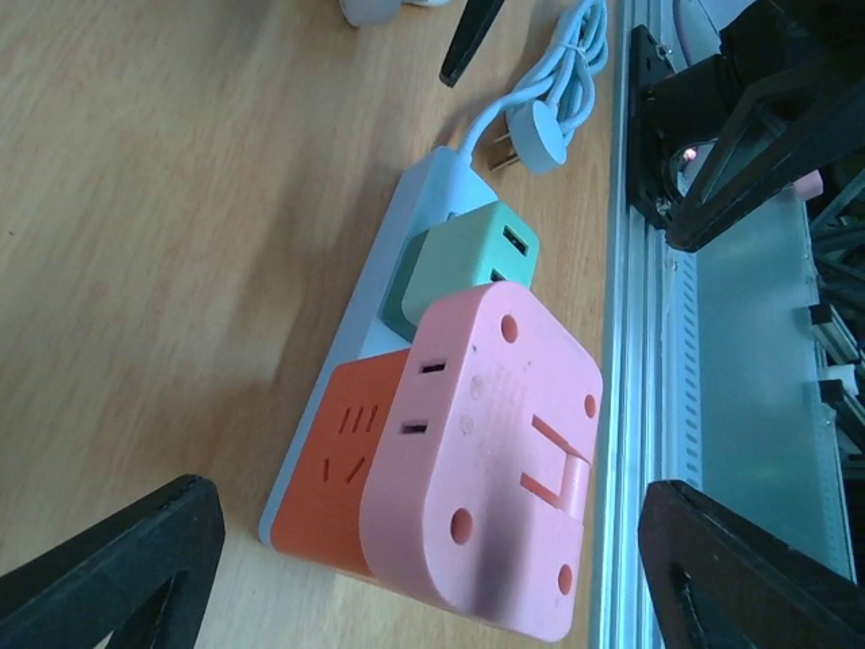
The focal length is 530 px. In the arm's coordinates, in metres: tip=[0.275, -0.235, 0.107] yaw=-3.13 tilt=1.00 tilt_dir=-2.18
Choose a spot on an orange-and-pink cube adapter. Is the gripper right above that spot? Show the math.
Orange-and-pink cube adapter: at (473, 446)
Where the gripper would land: (431, 508)
Offset right in the image ≈ 0.003 m
Offset up in the image ≈ 0.010 m
Image right, in the arm's axes = (cos(yaw), sin(yaw)) = (cos(-3.13), sin(-3.13)) = (-1.000, -0.012)
Image up, in the arm's axes = (-sin(yaw), cos(yaw)) = (0.012, -1.000)
Move = offset right × image right + offset up × image up = 0.003 × (-1.000, -0.012) + 0.010 × (0.012, -1.000) = (-0.003, -0.010) m
Goal = tip + move = (0.275, -0.235) + (-0.003, -0.010) = (0.272, -0.245) m
Distance to move = √((-0.003)² + (-0.010)²) = 0.010 m
Lined up (within 0.02 m)? 0.010 < 0.02, so yes
